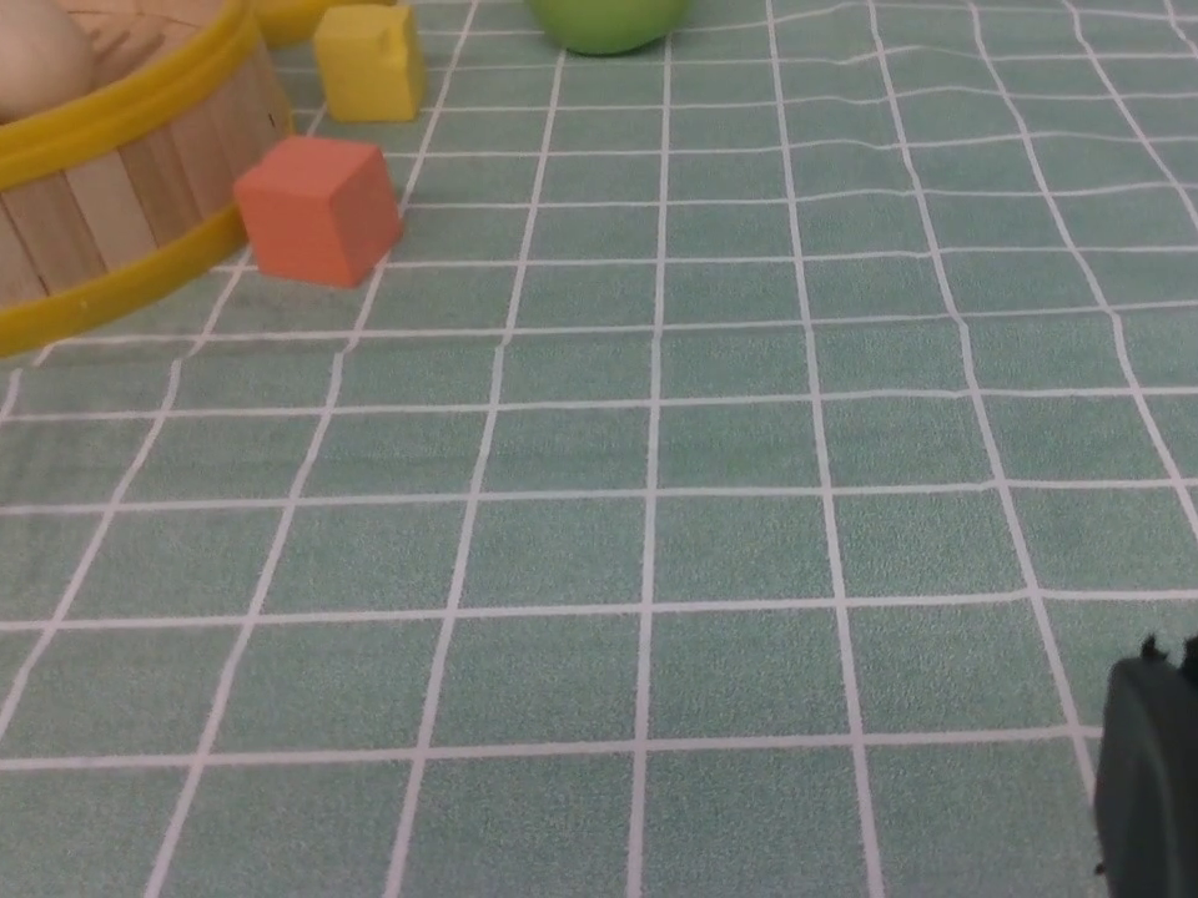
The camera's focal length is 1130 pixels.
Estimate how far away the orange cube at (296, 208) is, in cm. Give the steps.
Actual size ≈ 5.2 cm
Opposite edges: (237, 202), (399, 220)
Size in the image = √((399 - 237)² + (220 - 202)²) = 163 px
Distance = focal length · actual size / size in the image = 1130 · 5.2 / 163 = 36.0 cm
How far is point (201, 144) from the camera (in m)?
0.379
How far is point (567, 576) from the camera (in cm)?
27.9
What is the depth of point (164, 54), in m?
0.391
